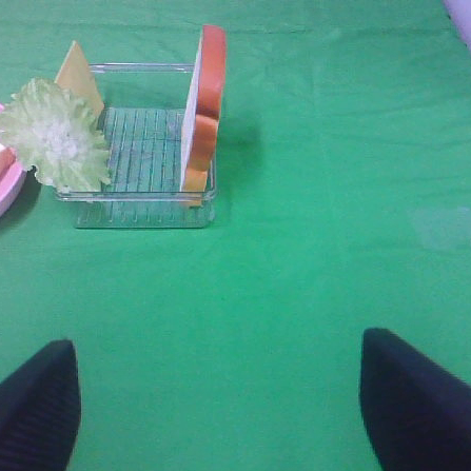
Question: Scanning this image left to right, as in English, would you reach the tray at (143, 197) before or after the centre?
Answer: before

Question: Pushing the lettuce leftward: does that bring it nearer the image centre?
Answer: no

Question: From the wrist camera's view, which side of the lettuce faces away from the gripper: left or right?
Answer: left

